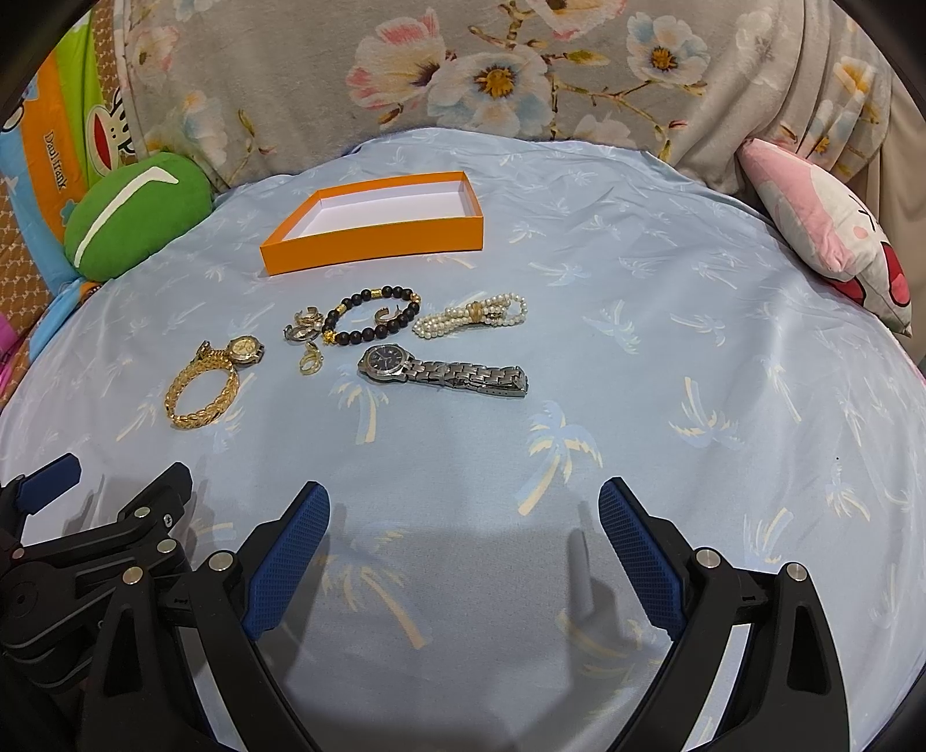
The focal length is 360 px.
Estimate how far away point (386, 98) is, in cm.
46.9
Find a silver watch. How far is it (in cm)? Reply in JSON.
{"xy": [384, 361], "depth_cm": 19.1}
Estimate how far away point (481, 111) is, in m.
0.495
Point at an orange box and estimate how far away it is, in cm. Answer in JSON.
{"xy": [304, 241], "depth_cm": 27.6}
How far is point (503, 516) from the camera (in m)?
0.134
